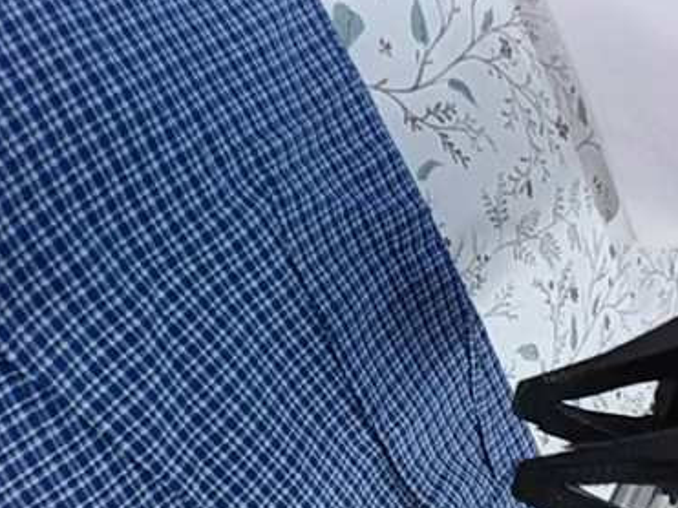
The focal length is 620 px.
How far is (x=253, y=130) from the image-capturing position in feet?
0.732

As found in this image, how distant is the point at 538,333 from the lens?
355 millimetres

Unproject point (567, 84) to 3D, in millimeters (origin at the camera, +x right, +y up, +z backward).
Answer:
(175, 126, -440)

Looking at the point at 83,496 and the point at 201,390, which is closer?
the point at 83,496

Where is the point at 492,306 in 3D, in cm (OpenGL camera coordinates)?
(8.2, -2.8, -32.5)

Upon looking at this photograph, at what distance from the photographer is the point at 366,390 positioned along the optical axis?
245 mm

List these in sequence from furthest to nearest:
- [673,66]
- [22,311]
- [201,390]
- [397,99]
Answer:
[673,66], [397,99], [201,390], [22,311]

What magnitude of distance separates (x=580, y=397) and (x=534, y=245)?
173mm

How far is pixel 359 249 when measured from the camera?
0.252m

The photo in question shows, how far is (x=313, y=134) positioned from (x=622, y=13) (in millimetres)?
252

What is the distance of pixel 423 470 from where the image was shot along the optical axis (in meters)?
0.265

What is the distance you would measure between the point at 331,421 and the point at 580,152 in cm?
30.2

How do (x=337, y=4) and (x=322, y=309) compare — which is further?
(x=337, y=4)

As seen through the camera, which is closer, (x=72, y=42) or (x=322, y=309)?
(x=72, y=42)

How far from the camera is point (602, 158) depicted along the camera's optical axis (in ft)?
1.506

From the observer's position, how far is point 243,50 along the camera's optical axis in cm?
22.5

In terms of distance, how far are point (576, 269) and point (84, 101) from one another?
0.331 meters

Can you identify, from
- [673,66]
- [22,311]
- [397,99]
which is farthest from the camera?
[673,66]

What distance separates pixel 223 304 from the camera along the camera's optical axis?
0.676ft

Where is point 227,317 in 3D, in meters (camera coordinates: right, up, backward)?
(-0.037, -0.021, -0.207)

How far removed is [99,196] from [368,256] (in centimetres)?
11.4

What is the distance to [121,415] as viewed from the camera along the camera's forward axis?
0.177 meters

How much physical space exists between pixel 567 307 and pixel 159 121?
0.290 meters
